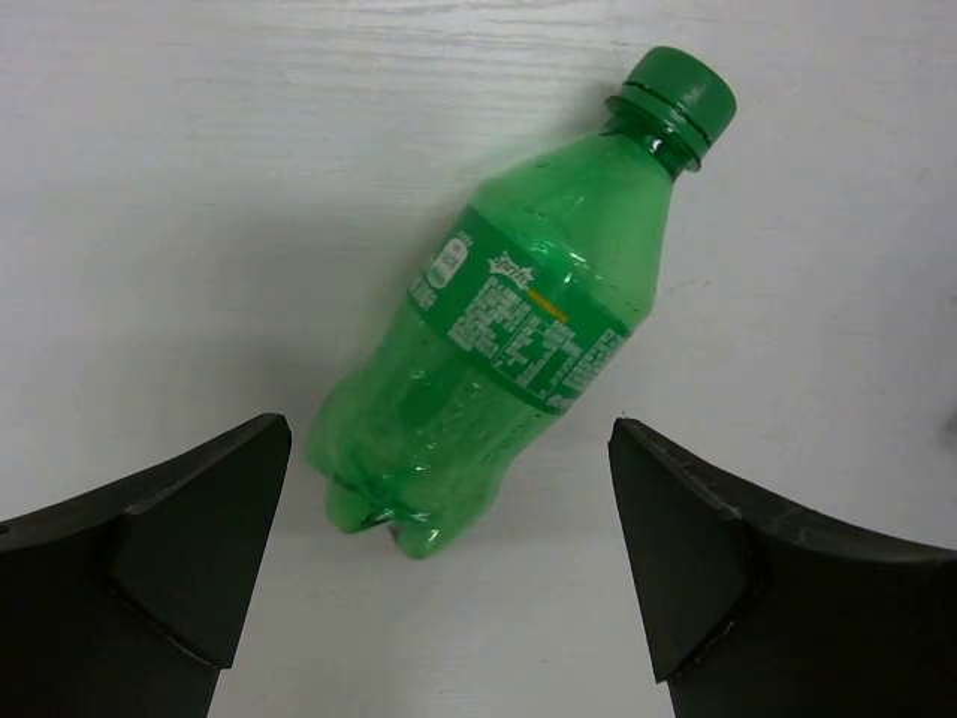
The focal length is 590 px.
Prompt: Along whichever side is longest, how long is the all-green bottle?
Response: Roughly 0.159 m

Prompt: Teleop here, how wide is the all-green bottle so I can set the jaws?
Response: Roughly 0.054 m

